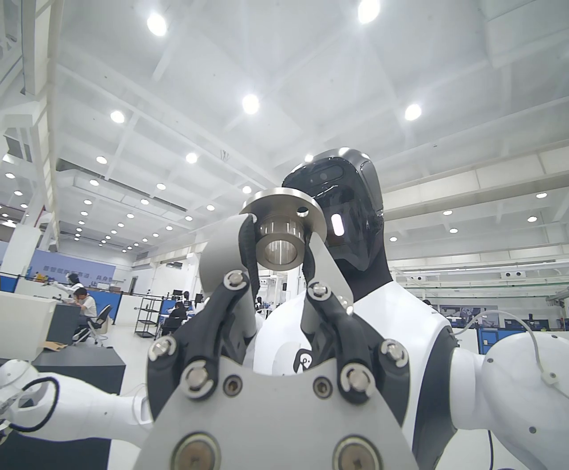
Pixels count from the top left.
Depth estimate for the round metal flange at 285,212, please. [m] Approximately 0.121 m.
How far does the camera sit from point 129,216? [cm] Approximately 601.7 cm.
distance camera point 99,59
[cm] Approximately 258.9 cm.
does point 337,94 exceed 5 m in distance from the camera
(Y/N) N.
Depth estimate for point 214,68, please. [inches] Approximately 103.3 in.
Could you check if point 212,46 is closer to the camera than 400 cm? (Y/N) Y.
